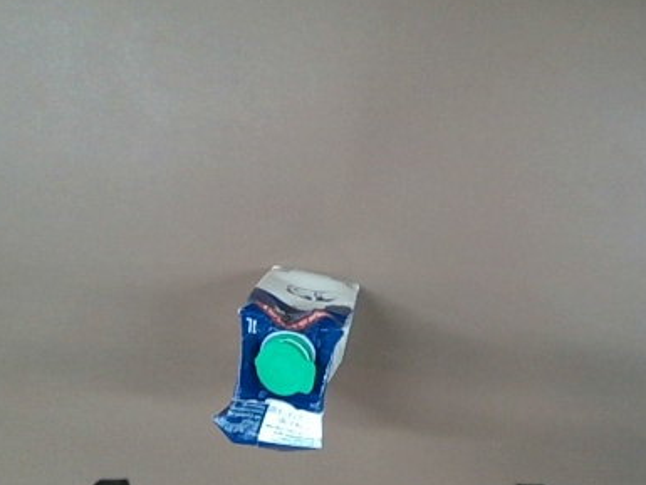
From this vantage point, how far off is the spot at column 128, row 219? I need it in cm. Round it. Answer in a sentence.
The distance between the lens and the spot at column 128, row 219 is 56 centimeters.
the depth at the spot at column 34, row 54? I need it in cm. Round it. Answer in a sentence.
From where the picture was taken, the spot at column 34, row 54 is about 55 centimeters away.
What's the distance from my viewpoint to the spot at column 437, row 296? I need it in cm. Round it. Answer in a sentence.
The spot at column 437, row 296 has a depth from the camera of 54 centimeters.
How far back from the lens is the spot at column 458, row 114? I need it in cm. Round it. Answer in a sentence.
The distance from the camera to the spot at column 458, row 114 is 53 centimeters.
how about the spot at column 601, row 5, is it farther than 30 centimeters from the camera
Yes
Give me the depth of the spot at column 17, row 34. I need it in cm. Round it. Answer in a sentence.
The estimated depth of the spot at column 17, row 34 from the camera is 55 centimeters.
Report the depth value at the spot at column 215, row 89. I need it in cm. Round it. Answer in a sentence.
The depth of the spot at column 215, row 89 is 54 centimeters.
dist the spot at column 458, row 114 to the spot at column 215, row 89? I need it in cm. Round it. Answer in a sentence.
The distance separating the spot at column 458, row 114 and the spot at column 215, row 89 is roughly 20 centimeters.
